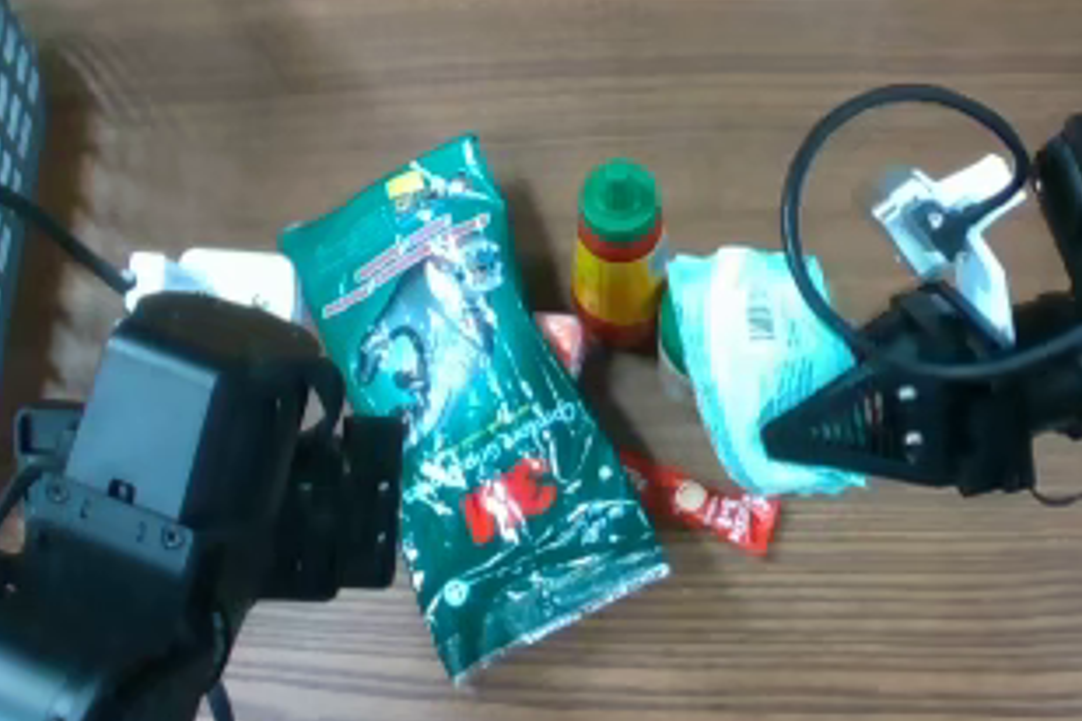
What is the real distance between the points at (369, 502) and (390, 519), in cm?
1.1
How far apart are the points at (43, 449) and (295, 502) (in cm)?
9.9
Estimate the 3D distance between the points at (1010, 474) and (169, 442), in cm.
34.1
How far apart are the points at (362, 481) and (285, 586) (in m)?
0.049
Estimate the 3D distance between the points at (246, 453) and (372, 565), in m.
0.153
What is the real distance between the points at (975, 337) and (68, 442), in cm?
35.8
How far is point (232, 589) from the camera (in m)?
0.508
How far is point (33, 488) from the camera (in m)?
0.606
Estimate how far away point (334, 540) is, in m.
0.601
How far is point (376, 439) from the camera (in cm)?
62.0
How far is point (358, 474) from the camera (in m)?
0.622
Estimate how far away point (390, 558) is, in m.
0.627
